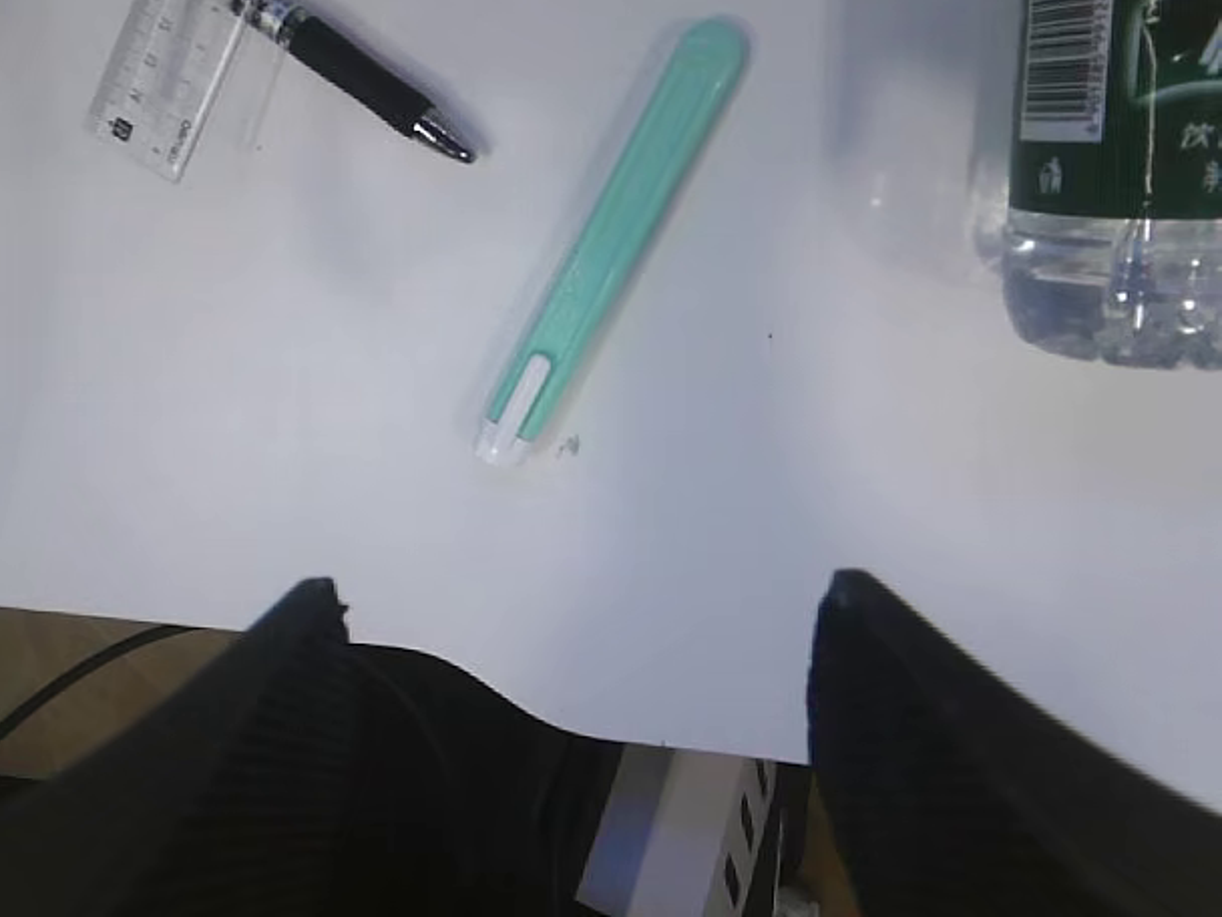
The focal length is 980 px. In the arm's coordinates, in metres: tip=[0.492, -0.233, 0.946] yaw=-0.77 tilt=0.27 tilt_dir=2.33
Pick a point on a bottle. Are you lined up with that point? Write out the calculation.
Bottle: at (1112, 252)
Where the gripper would land: (720, 267)
Offset right in the picture: about 0.077 m
Offset up in the picture: about 0.023 m
Picture right, in the arm's axes = (cos(yaw), sin(yaw)) = (cos(-0.77), sin(-0.77)) = (0.718, -0.696)
Picture up, in the arm's axes = (-sin(yaw), cos(yaw)) = (0.696, 0.718)
Move = offset right * picture right + offset up * picture up = 0.077 * (0.718, -0.696) + 0.023 * (0.696, 0.718) = (0.071, -0.037) m
New position = tip + move = (0.492, -0.233) + (0.071, -0.037) = (0.563, -0.270) m
Length of the move = sqrt(0.071^2 + (-0.037)^2) = 0.080 m
Lined up (within 0.02 m)? 0.080 >= 0.02, so no
